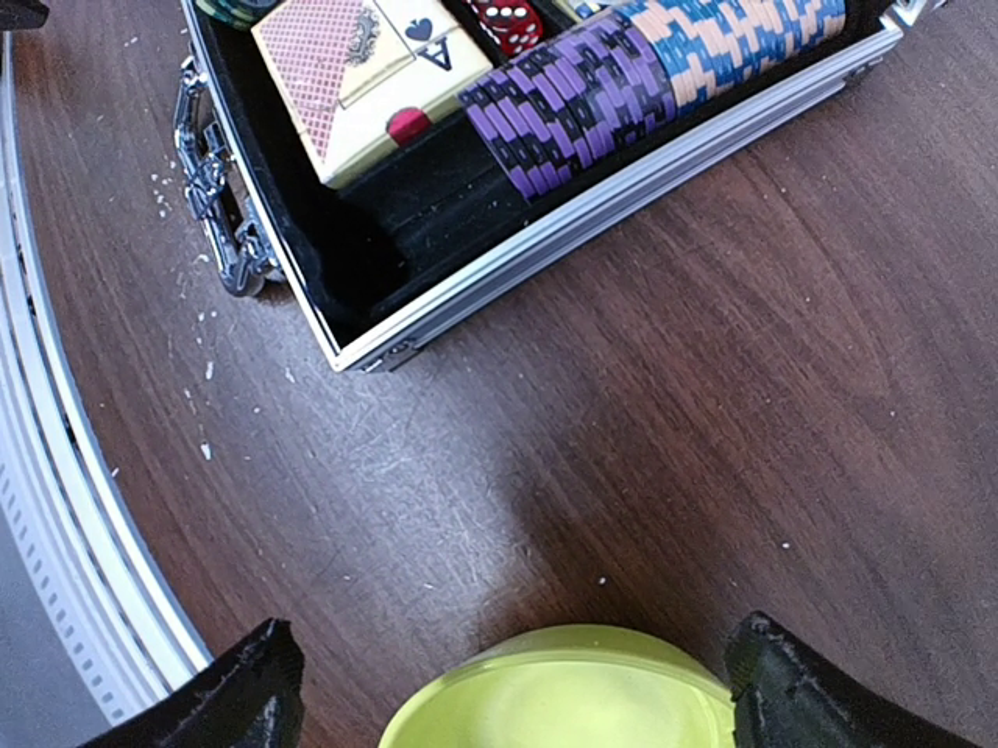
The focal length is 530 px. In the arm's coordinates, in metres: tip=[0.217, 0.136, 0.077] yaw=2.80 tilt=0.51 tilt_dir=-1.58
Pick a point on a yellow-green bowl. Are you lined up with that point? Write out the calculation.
Yellow-green bowl: at (563, 694)
Where the gripper would land: (555, 556)
Gap right in the image ≈ 0.003 m
Gap up in the image ≈ -0.050 m
Image right, in the arm's axes = (cos(yaw), sin(yaw)) = (cos(2.80), sin(2.80)) = (-0.942, 0.335)
Image up, in the arm's axes = (-sin(yaw), cos(yaw)) = (-0.335, -0.942)
Move = gap right × image right + gap up × image up = 0.003 × (-0.942, 0.335) + (-0.050) × (-0.335, -0.942) = (0.014, 0.048) m
Target = tip + move = (0.217, 0.136) + (0.014, 0.048) = (0.231, 0.184) m
Length of the move = √(0.014² + 0.048²) = 0.050 m
Lined up (within 0.02 m)? 0.050 ≥ 0.02, so no
